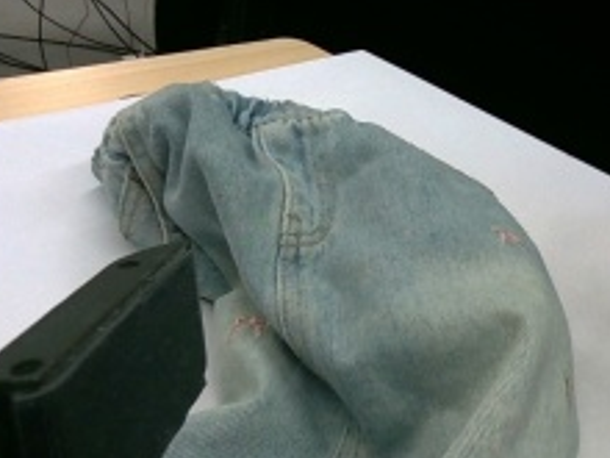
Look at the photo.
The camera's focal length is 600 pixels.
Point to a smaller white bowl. Not in this picture
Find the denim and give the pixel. (381, 309)
